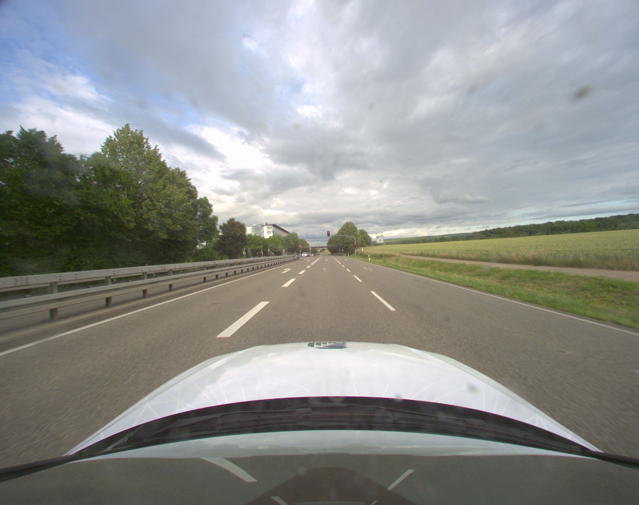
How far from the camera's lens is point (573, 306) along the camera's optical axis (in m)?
5.95

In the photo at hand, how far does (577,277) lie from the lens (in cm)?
988

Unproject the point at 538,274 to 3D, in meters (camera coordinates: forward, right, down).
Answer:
(11.49, 10.30, 1.09)

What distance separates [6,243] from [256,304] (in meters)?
17.8

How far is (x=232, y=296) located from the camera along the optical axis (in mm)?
8411

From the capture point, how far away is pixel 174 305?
7.22 meters

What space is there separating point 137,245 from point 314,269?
1787 centimetres

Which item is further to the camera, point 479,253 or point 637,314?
point 479,253

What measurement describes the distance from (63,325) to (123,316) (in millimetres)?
1078

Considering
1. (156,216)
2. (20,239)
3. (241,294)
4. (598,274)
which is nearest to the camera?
(241,294)

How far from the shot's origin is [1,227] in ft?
43.2

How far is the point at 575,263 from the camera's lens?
13477 mm

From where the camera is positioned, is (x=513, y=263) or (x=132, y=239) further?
(x=132, y=239)

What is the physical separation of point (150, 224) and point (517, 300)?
2594cm

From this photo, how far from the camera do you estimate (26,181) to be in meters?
14.0

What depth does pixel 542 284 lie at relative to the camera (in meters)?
10.3

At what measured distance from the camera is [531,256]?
16561mm

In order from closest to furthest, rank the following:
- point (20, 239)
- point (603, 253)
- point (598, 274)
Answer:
point (598, 274) → point (603, 253) → point (20, 239)

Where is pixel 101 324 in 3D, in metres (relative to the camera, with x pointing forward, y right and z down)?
(5.34, -4.97, 1.63)

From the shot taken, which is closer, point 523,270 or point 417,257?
point 523,270

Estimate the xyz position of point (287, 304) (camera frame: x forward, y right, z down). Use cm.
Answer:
(693, -106, 153)

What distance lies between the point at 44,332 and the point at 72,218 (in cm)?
1610

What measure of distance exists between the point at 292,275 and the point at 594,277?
1412cm
